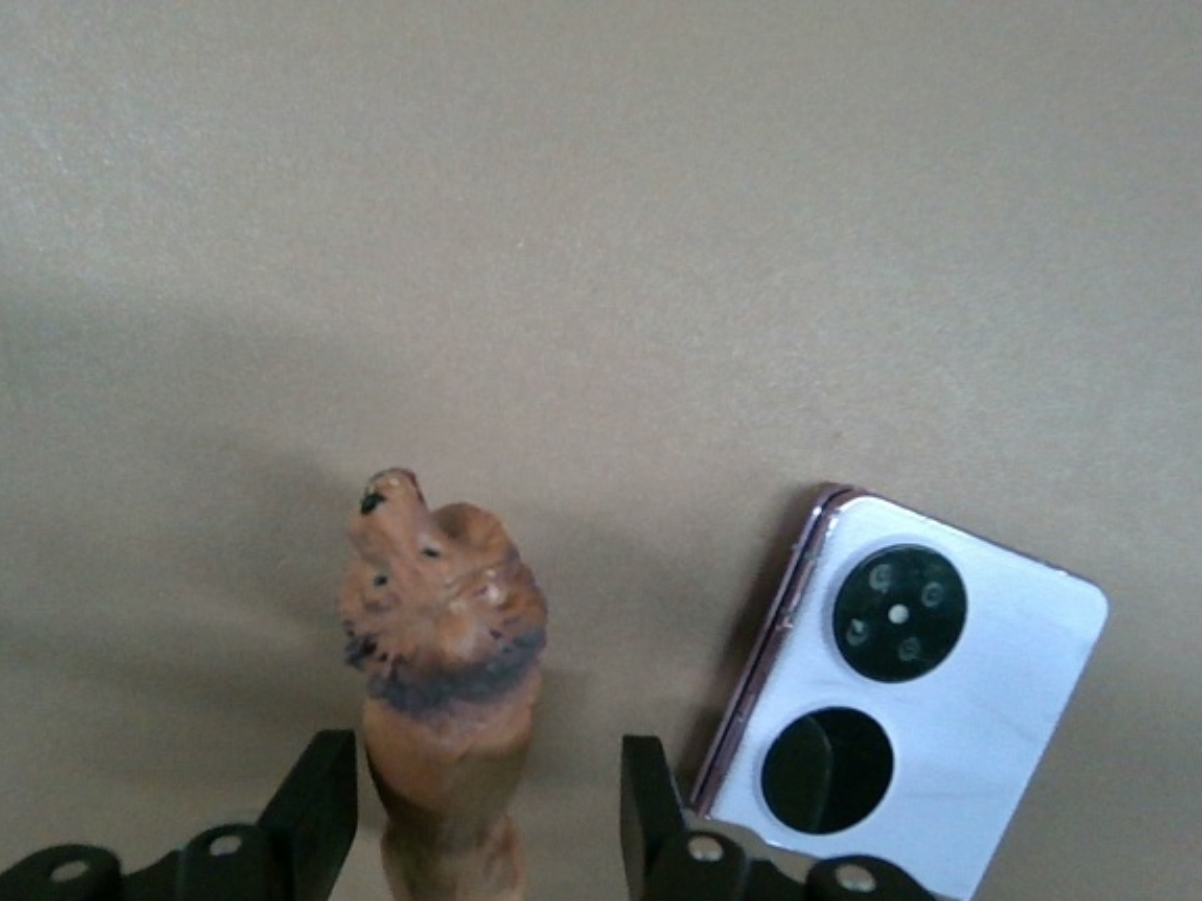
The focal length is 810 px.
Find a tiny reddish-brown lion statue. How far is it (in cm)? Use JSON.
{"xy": [440, 667], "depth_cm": 11.6}
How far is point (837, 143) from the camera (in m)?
0.174
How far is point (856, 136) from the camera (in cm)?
17.4
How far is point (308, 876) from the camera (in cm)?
12.8
